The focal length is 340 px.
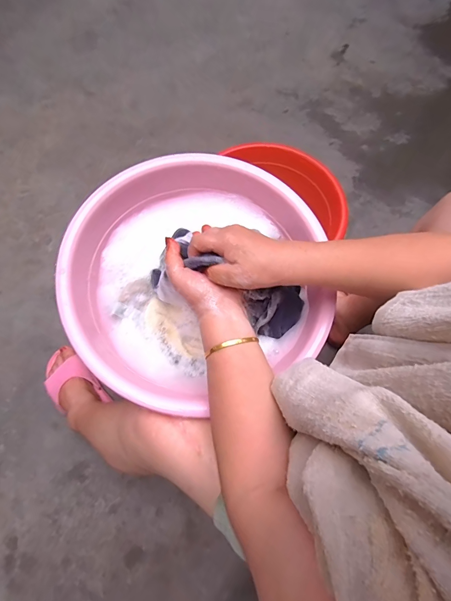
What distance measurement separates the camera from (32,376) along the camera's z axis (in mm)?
814

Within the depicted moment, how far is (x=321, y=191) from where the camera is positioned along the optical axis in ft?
2.93

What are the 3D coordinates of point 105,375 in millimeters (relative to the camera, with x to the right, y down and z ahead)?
(-139, 86, 389)

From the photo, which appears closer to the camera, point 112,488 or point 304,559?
point 304,559

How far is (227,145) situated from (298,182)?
325mm

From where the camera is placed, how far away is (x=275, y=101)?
3.844 ft

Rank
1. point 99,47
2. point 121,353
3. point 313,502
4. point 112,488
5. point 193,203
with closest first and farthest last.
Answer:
point 313,502, point 121,353, point 193,203, point 112,488, point 99,47

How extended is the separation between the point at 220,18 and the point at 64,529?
1.85 meters

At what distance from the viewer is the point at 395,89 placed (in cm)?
122.3

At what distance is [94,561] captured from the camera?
2.151ft

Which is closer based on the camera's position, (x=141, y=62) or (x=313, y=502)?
(x=313, y=502)

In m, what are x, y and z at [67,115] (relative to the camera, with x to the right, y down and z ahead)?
(-0.508, -0.597, 1.085)

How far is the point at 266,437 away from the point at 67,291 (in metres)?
0.29

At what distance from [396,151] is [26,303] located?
1.22 meters

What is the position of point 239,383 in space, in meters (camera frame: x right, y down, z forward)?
(0.014, 0.084, 0.338)

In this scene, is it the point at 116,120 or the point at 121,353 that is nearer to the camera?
the point at 121,353

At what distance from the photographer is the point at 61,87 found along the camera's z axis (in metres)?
1.16

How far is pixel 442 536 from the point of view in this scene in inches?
5.42

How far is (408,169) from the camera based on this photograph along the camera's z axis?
1105mm

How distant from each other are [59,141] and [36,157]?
3.59 inches

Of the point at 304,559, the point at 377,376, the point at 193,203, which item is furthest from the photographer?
the point at 193,203

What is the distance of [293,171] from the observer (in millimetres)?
899

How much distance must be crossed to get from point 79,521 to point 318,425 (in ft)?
2.25
